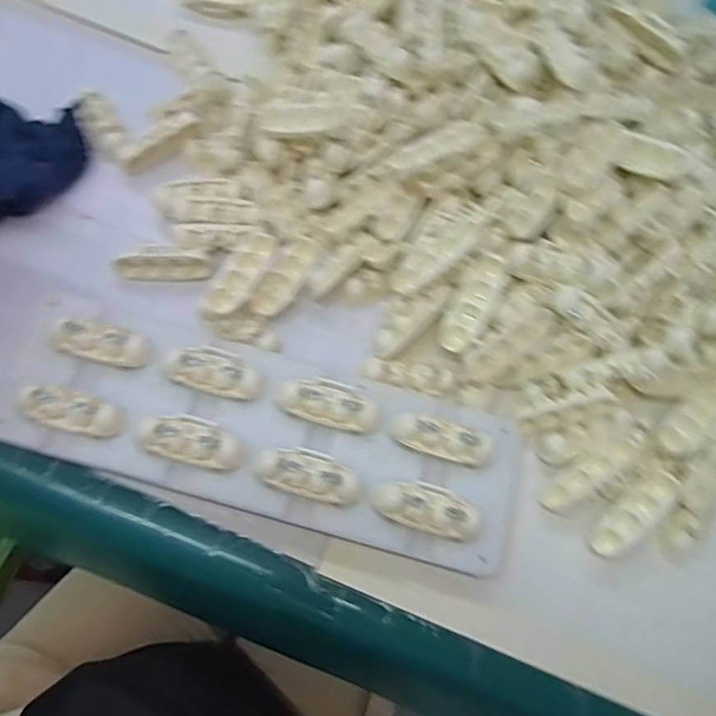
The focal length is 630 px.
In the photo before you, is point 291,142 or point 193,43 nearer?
point 291,142

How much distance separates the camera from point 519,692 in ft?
1.212

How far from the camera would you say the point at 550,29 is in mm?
461

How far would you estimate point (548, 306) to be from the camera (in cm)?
41.0

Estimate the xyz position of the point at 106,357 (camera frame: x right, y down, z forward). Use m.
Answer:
(-0.156, 0.000, 0.378)

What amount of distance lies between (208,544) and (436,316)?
0.669ft

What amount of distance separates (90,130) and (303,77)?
16.0 centimetres

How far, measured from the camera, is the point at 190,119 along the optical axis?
0.453m

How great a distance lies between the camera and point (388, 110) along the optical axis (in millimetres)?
448

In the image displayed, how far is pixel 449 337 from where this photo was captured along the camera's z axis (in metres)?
0.413

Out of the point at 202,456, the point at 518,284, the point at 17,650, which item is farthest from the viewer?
the point at 17,650

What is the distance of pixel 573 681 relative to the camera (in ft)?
1.197

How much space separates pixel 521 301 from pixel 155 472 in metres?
0.253

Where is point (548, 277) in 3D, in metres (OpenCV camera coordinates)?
(0.118, -0.049, 0.409)

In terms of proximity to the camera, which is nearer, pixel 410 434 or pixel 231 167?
pixel 410 434

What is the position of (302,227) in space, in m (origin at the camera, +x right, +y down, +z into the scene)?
(-0.041, -0.092, 0.455)

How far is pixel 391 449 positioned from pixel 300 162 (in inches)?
8.62

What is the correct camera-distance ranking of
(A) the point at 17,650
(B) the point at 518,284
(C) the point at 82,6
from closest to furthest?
(B) the point at 518,284 < (A) the point at 17,650 < (C) the point at 82,6

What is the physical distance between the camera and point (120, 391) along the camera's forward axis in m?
0.372

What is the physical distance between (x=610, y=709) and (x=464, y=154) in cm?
34.8

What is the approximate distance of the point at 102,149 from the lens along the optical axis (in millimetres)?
452

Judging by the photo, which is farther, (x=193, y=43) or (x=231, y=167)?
(x=193, y=43)

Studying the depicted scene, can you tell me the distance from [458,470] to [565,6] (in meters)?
0.328
